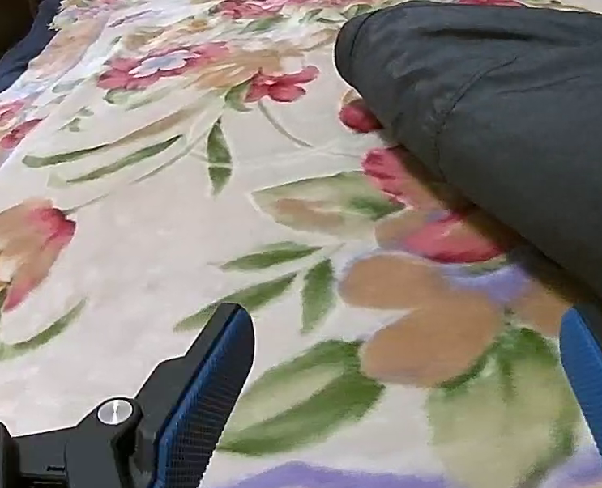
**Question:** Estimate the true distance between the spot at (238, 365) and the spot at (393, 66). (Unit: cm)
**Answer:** around 26 cm

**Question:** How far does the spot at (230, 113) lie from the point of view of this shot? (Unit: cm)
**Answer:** around 50 cm

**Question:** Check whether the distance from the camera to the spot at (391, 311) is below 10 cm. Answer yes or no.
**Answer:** no

